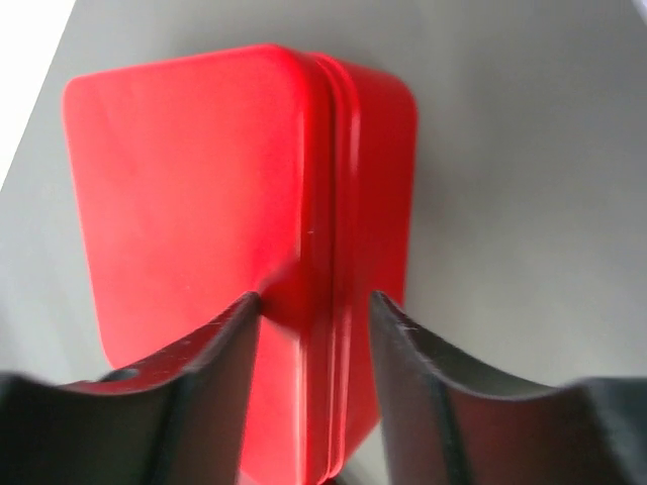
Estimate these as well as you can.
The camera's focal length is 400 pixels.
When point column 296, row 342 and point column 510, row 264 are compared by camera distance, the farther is point column 510, row 264.
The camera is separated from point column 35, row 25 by 33 centimetres.
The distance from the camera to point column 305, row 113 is 12 centimetres.
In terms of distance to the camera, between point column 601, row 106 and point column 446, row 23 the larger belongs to point column 446, row 23.
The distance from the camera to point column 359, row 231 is 15 centimetres.
